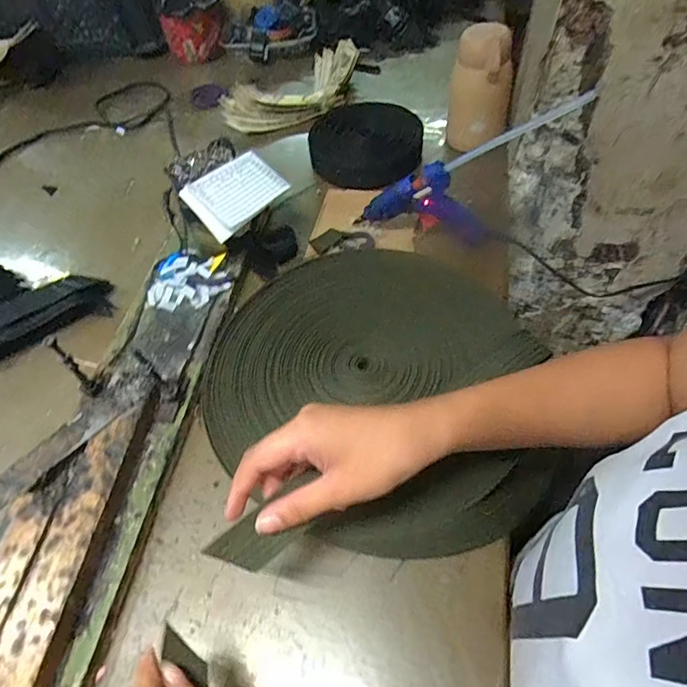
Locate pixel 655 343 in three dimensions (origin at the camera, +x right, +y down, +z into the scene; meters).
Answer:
(0.225, 0.000, 0.354)

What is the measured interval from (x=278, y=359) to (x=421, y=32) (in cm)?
77.3

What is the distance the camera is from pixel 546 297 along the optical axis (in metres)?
0.65

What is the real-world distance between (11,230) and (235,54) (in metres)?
0.50

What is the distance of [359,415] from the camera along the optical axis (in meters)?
0.29

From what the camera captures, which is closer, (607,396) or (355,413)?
(355,413)

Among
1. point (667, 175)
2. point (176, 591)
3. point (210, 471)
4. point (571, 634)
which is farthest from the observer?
point (667, 175)

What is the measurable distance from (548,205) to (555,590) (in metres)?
0.44

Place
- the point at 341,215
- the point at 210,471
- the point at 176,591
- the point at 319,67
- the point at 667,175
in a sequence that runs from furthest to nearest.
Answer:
the point at 319,67 → the point at 341,215 → the point at 667,175 → the point at 210,471 → the point at 176,591

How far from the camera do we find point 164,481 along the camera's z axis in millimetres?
404

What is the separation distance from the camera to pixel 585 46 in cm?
40.8

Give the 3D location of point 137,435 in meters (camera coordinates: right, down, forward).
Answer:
(-0.175, 0.078, 0.401)

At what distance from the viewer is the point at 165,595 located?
36.2cm

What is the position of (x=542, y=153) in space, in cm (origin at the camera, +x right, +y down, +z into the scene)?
(21.8, -20.9, 53.3)

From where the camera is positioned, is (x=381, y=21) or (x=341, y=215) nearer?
(x=341, y=215)

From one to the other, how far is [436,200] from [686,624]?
41.6cm

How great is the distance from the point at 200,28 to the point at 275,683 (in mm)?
968

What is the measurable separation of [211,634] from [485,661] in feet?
0.63

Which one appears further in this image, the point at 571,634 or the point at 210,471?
the point at 210,471

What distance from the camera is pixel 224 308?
0.50 m

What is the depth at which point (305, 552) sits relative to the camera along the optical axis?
14.49 inches

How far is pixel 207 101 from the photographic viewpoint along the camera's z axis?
2.768ft

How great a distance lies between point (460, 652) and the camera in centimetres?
33.2
